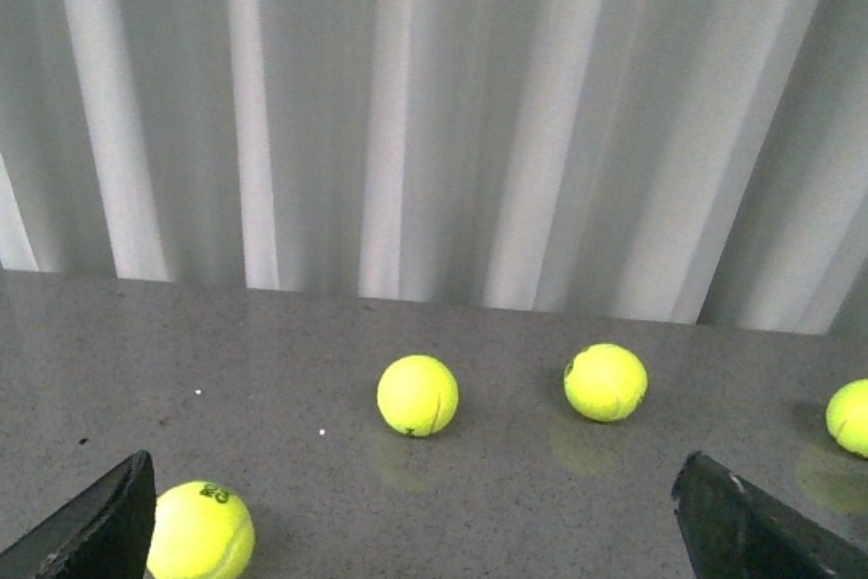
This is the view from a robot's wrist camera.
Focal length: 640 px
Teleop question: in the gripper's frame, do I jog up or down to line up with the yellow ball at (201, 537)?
Shift down.

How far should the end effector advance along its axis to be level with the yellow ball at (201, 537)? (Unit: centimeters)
About 18.2 centimeters along the axis.

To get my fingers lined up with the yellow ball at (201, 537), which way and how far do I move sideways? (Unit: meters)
About 0.094 meters to the left.

